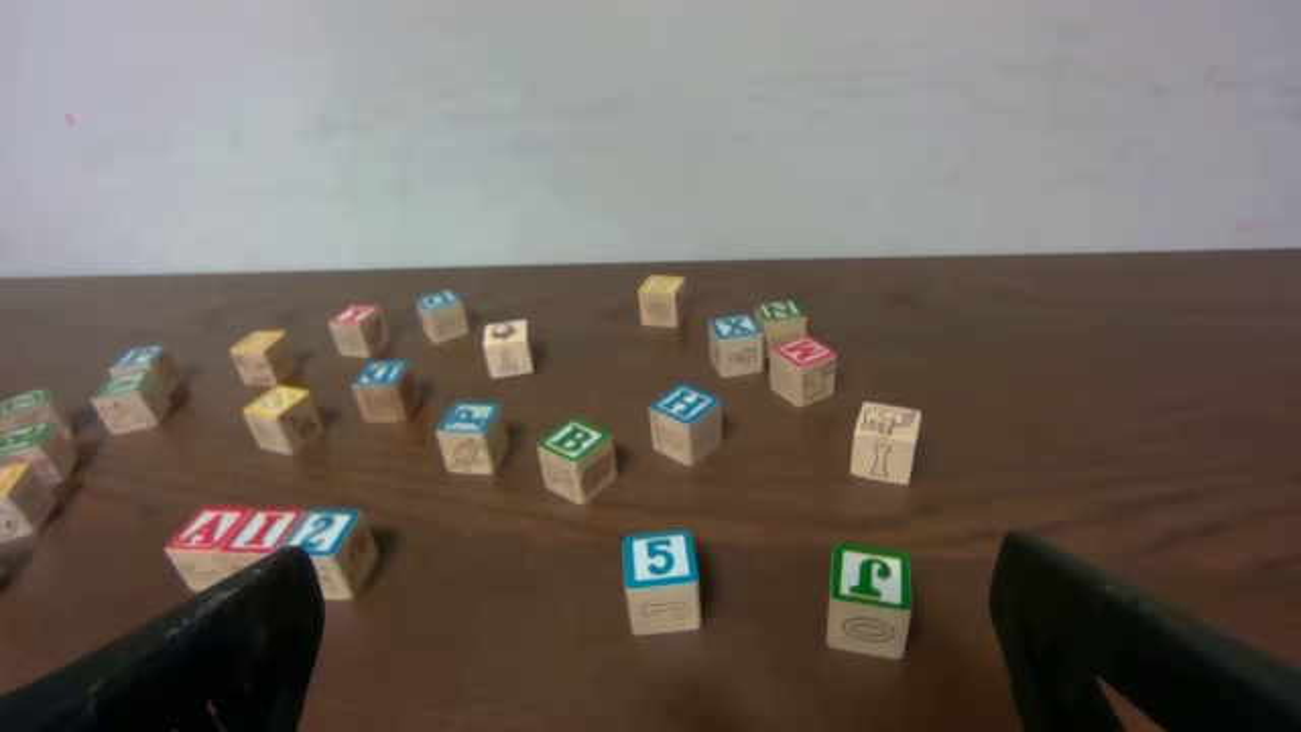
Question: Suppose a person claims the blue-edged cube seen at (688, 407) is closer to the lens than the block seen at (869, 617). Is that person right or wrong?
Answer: Wrong.

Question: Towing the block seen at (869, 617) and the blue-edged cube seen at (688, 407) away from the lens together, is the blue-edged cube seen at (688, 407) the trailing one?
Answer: No.

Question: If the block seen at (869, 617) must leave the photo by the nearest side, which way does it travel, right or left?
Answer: Right.

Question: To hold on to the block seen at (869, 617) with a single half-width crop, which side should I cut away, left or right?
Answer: Left.

